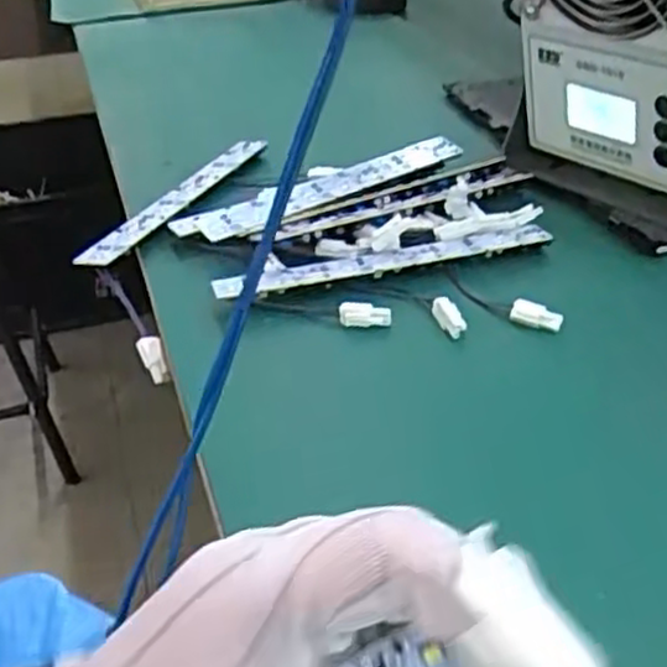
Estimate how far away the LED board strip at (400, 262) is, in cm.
50.7
